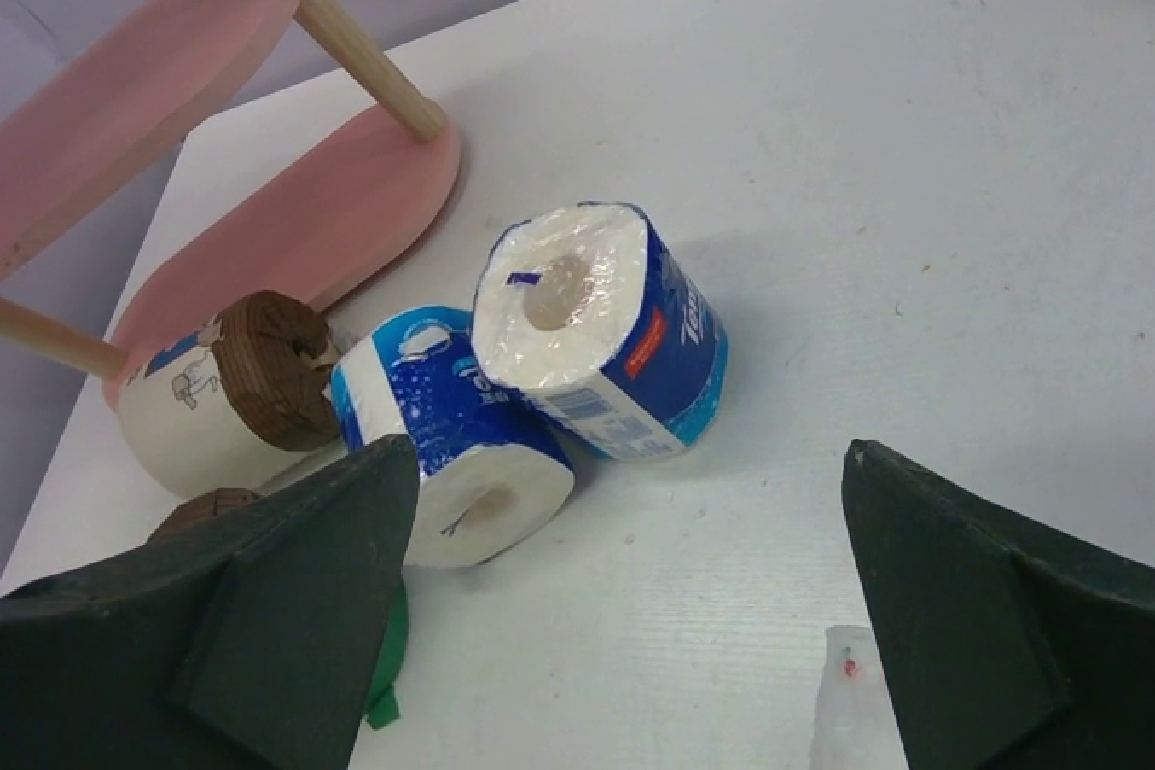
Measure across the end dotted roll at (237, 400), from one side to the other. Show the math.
Actual size ≈ 10.8 cm
Edges: (195, 331), (281, 471)
Apparent size = √((281 − 195)² + (471 − 331)²) = 164 px
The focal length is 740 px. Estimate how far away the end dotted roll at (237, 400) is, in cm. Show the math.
Distance = focal length × actual size ÷ apparent size = 740 × 10.8 ÷ 164 = 48.7 cm
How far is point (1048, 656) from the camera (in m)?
0.074
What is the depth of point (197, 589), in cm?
7.5
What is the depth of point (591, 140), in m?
0.562
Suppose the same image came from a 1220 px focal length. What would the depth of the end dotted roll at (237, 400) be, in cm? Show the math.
Distance = focal length × actual size ÷ apparent size = 1220 × 10.8 ÷ 164 = 80.3 cm
